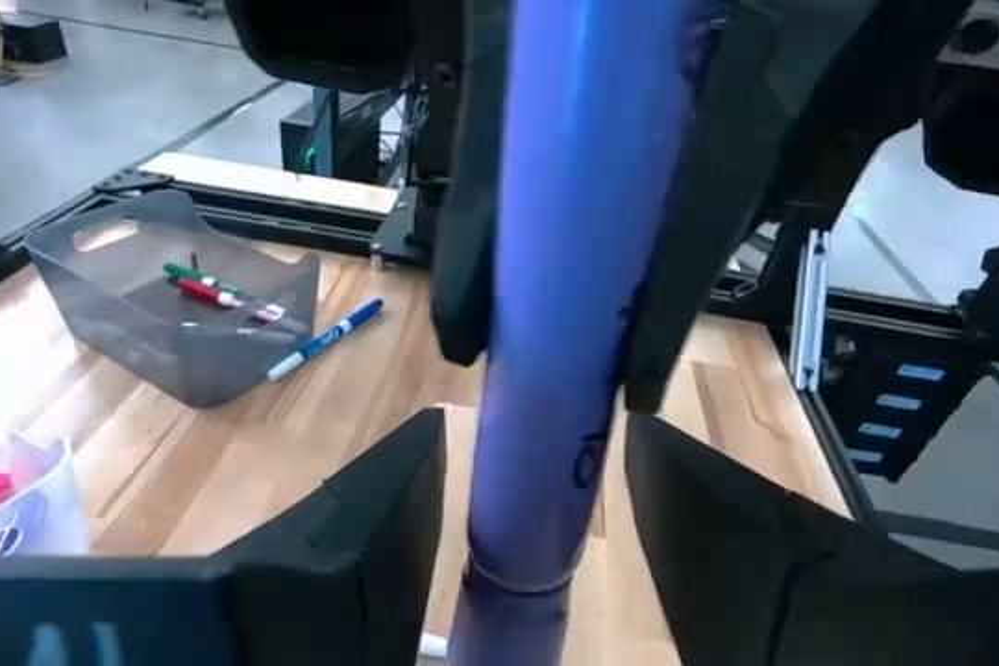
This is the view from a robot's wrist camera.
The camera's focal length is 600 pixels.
What's the minimum gripper opening that fits around the grey bin?
Around 217 millimetres, I'd say.

Say the depth of the grey bin.
Depth: 532 millimetres.

Let me know the depth of the blue marker.
Somewhere near 510 millimetres.

